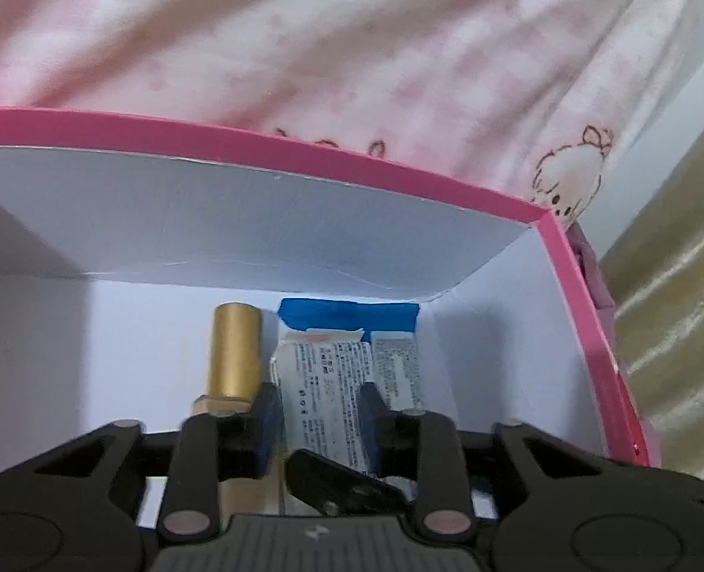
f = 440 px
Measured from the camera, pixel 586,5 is 7.4 in away.
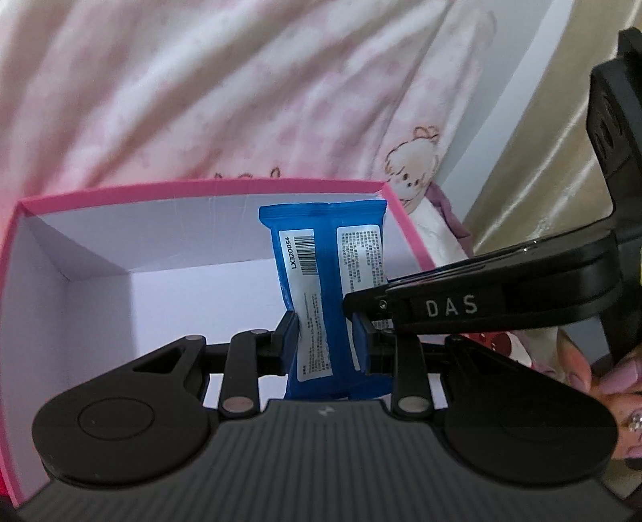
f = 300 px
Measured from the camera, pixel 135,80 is 5.7 in away.
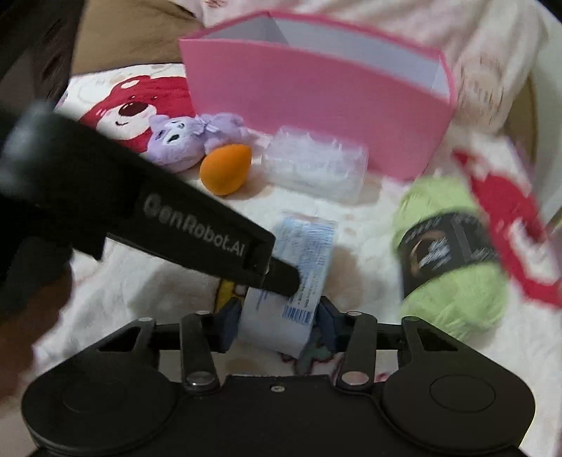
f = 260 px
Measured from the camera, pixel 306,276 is 5.4 in away.
